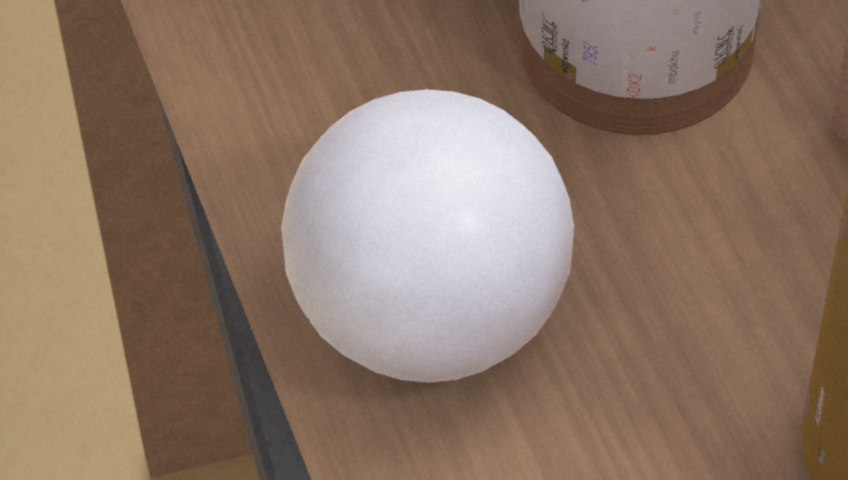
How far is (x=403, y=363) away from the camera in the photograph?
59.3 centimetres

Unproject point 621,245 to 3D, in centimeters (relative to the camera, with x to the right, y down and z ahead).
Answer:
(4.8, 0.1, 64.8)

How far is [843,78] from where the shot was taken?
65.0 cm

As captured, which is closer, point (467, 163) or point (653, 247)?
point (467, 163)

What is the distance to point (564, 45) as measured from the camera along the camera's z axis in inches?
25.58

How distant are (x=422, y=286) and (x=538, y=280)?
0.091 ft

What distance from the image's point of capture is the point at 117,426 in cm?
158.6

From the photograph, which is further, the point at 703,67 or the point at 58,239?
the point at 58,239

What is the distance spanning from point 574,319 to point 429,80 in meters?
0.081

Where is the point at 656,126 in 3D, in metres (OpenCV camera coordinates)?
(0.058, -0.028, 0.665)

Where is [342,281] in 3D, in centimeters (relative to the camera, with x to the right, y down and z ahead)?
(-1.8, 0.9, 58.4)

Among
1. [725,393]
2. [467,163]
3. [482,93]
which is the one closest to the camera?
[467,163]

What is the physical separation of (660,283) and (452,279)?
81 mm

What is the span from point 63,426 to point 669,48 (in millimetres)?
998

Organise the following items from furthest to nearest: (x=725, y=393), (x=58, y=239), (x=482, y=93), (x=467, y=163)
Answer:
(x=58, y=239) → (x=482, y=93) → (x=725, y=393) → (x=467, y=163)

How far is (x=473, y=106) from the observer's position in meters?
0.597

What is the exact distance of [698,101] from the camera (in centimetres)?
66.1

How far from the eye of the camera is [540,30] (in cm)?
65.5

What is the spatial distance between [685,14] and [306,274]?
113 millimetres

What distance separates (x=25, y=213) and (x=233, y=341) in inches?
41.82

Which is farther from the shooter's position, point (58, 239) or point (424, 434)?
point (58, 239)

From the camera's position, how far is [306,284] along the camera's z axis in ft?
1.949

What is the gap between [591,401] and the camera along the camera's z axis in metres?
0.623
